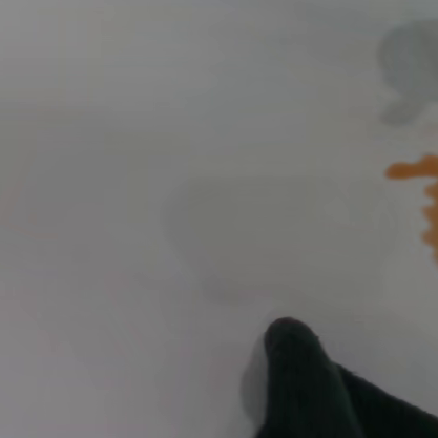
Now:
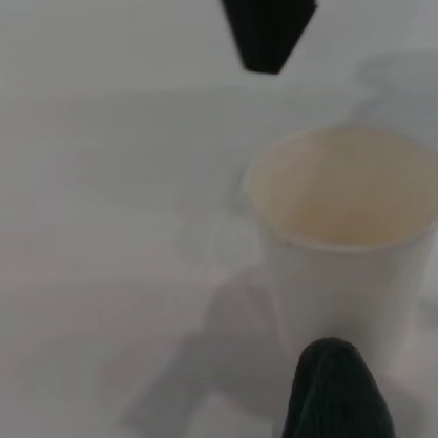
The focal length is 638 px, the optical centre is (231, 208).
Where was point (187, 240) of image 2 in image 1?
out of view
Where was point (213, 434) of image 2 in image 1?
[433, 102]
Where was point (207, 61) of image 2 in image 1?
out of view
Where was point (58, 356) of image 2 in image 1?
[319, 32]
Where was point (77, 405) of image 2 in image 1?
[333, 64]
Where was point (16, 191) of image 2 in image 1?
out of view
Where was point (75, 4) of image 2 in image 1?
out of view
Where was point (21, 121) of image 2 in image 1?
out of view
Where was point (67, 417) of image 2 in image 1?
[326, 68]
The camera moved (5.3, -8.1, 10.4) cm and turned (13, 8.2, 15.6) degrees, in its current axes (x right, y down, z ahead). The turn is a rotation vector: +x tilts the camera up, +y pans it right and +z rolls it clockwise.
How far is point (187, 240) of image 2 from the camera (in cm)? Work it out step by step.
Match in image 1: out of view, so can't triangulate
Depth: about 32.5 cm
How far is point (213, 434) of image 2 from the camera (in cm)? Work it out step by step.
Match in image 1: (433, 102)
Lens distortion: small
With the camera's turn undone = (433, 102) rotated by (-13, -8.2, -15.6) degrees = (319, 212)
Parallax in y = 212 - 434 = -222 px
Pixels from centre = 212 - 208 = 4 px
Depth = (focal length * move down - pixels from centre * move ahead) / parallax = (638 * (-8.1) - 4 * 10.4) / (-222) = (-5167.8 - 41.6) / (-222) = -5209.4 / (-222) = 23.5 cm
